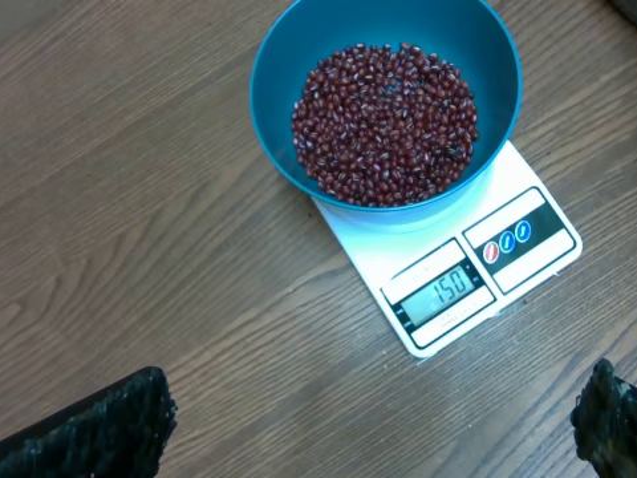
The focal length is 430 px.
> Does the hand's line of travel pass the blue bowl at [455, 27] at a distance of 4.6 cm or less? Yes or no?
No
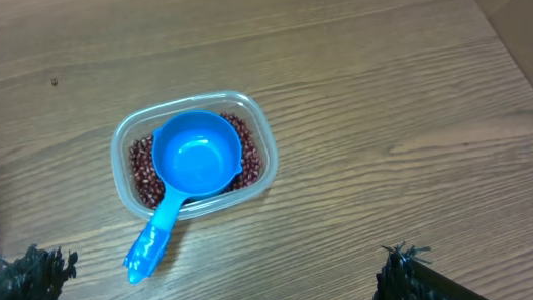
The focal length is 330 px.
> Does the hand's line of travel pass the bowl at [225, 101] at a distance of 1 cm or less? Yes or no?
No
